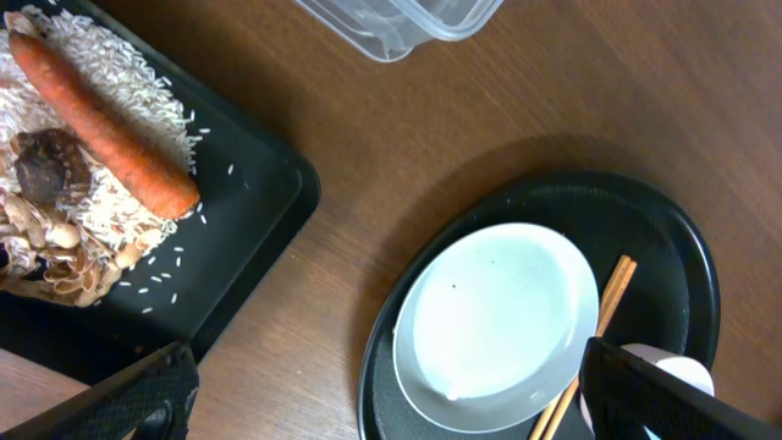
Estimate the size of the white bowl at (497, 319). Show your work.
Physical size ≈ 19.0 cm
Opposite edges: (415, 407), (576, 247)
Size in pixels = √((576 - 415)² + (407 - 247)²) = 227 px
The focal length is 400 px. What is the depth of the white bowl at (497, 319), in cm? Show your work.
Distance from the camera = focal length × physical size / size in pixels = 400 × 19.0 / 227 = 33.5 cm
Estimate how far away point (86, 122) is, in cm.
21.7
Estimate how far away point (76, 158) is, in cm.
22.2
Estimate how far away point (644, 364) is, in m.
0.077
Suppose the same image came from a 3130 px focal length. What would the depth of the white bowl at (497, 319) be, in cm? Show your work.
Distance from the camera = focal length × physical size / size in pixels = 3130 × 19.0 / 227 = 262.0 cm
